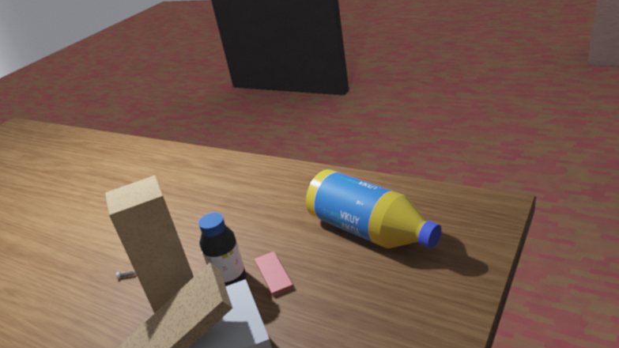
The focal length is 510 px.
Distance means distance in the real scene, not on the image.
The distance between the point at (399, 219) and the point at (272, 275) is 170 mm.
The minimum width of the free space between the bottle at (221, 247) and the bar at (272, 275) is 17 mm.
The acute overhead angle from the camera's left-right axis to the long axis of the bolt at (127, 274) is 5°.
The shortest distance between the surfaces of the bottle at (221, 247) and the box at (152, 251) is 19 mm.
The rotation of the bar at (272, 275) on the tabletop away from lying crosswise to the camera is 67°.
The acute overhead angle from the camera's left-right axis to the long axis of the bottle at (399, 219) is 42°.
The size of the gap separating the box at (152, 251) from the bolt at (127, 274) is 64 mm.
